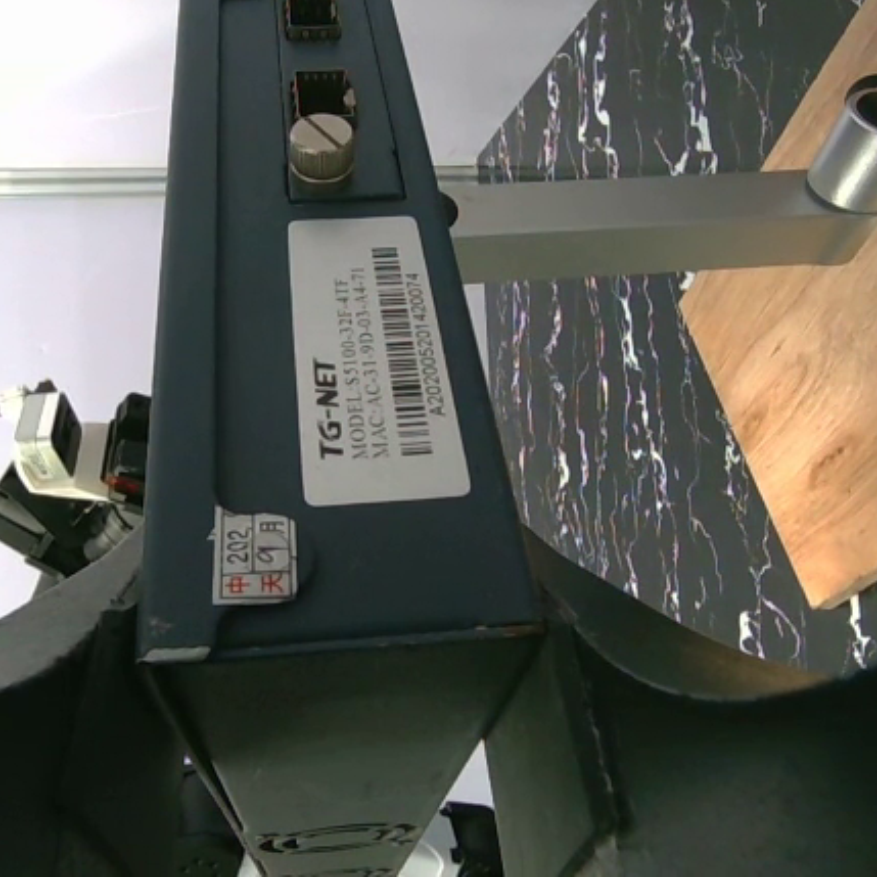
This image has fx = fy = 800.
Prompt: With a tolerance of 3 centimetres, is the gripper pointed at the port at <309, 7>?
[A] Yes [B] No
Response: [B]

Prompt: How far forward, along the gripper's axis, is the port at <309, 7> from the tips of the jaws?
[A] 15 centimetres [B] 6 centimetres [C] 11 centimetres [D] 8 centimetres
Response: [D]

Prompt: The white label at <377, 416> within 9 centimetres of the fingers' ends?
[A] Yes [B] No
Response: [A]

